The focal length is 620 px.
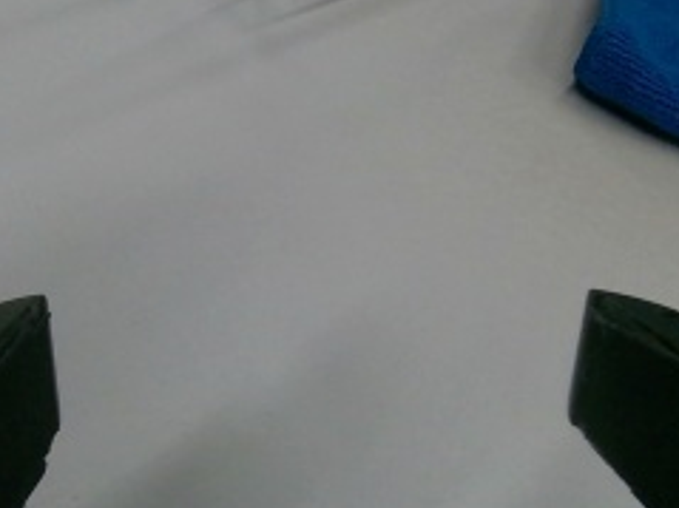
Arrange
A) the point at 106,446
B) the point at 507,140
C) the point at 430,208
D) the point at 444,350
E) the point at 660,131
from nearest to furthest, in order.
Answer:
the point at 106,446 → the point at 444,350 → the point at 430,208 → the point at 507,140 → the point at 660,131

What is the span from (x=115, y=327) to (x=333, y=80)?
0.431 feet

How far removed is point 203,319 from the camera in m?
0.160

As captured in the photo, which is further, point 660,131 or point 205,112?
point 660,131

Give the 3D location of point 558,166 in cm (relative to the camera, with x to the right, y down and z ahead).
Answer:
(7.5, -3.0, 23.0)

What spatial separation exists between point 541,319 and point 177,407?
0.346 feet

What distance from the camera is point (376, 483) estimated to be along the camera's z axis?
142mm

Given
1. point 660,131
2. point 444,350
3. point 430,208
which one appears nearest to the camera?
point 444,350

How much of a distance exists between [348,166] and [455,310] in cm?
6.2

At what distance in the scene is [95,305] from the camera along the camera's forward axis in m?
0.156

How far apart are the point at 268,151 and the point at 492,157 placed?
0.079 metres

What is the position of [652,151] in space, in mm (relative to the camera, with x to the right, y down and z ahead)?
(113, -37, 245)

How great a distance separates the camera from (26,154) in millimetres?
184

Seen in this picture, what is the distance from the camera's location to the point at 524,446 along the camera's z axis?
157mm

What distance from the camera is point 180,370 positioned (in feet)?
0.491

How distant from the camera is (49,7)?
0.773 ft

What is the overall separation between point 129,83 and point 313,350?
12.2 cm

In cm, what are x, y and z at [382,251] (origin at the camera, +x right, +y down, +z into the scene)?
(1.2, -0.1, 18.8)

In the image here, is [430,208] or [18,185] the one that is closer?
[18,185]

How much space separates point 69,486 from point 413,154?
0.151m

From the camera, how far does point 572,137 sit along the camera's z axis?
0.242 meters

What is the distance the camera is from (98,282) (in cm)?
16.1
